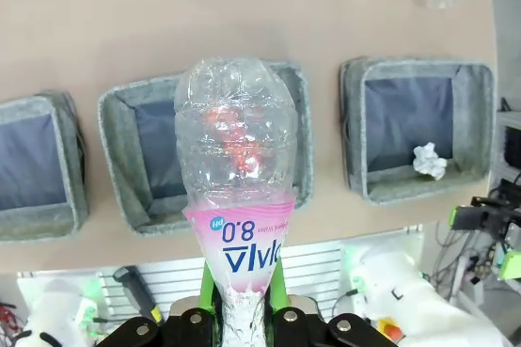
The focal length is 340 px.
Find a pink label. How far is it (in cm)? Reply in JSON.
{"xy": [242, 238], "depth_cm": 11.1}
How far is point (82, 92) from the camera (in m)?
0.497
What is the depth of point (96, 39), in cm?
47.1
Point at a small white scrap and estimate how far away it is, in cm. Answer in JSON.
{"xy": [428, 163], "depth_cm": 53.9}
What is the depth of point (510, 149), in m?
1.319
